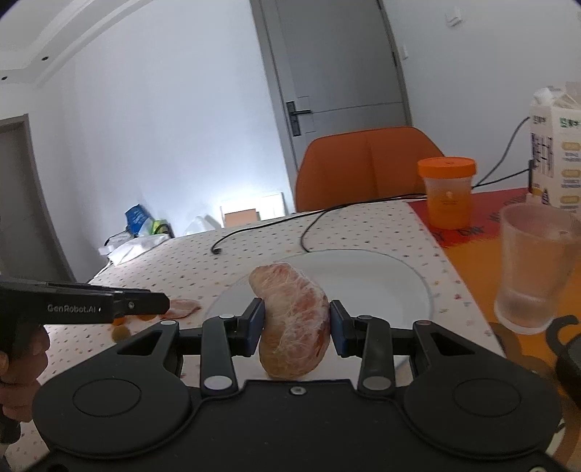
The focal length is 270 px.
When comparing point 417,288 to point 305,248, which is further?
point 305,248

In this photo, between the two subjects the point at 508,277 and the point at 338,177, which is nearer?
the point at 508,277

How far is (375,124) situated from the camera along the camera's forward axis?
1.60 meters

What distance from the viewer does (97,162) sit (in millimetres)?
1773

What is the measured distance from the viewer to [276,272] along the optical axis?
0.14 meters

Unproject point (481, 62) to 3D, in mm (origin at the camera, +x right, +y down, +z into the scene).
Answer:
(655, -635, 640)

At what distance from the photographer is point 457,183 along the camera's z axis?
356 mm

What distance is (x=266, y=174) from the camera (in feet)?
5.88

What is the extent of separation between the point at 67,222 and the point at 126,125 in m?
1.29

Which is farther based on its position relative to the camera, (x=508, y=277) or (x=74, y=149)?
(x=74, y=149)

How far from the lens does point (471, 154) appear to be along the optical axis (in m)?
0.96

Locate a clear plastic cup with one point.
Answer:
(533, 265)

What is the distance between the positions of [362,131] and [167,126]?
1.53 meters

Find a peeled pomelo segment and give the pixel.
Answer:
(294, 319)

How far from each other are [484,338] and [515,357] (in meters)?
0.04

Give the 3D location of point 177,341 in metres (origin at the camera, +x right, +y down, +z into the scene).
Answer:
(-0.040, 0.034, 0.080)

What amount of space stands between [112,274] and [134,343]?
1.910 ft

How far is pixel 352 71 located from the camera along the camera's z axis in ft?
4.86

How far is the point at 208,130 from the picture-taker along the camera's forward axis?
1.69m
